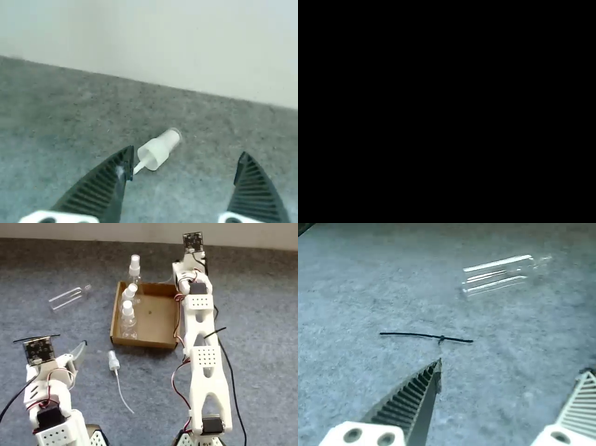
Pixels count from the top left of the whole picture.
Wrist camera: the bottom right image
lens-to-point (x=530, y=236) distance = 0.32 m.
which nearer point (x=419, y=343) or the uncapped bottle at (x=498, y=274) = Point (x=419, y=343).
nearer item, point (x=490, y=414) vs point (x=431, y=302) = Point (x=490, y=414).
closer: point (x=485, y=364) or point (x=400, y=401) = Point (x=400, y=401).
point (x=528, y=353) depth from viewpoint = 0.21 m.
